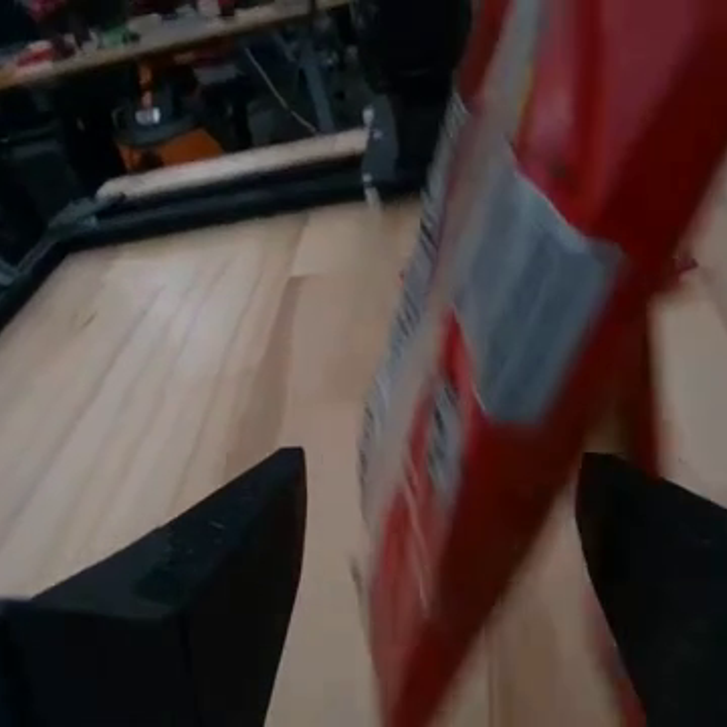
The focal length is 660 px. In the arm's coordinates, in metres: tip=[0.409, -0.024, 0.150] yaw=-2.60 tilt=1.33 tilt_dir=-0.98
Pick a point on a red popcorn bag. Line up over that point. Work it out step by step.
Red popcorn bag: at (610, 83)
Spot straight below the gripper: (453, 484)
Gap right in the image ≈ 0.025 m
Gap up in the image ≈ -0.008 m (measured in the arm's xy plane; from this camera angle, the point appears above the landing spot)
Image right, in the arm's axes = (cos(yaw), sin(yaw)) = (cos(-2.60), sin(-2.60)) = (-0.857, -0.516)
Image up, in the arm's axes = (-sin(yaw), cos(yaw)) = (0.516, -0.857)
Move = gap right × image right + gap up × image up = 0.025 × (-0.857, -0.516) + (-0.008) × (0.516, -0.857) = (-0.026, -0.006) m
Target = tip + move = (0.409, -0.024) + (-0.026, -0.006) = (0.383, -0.030) m
Length of the move = √((-0.026)² + (-0.006)²) = 0.027 m
Lined up already (within 0.02 m)? 0.027 ≥ 0.02, so no
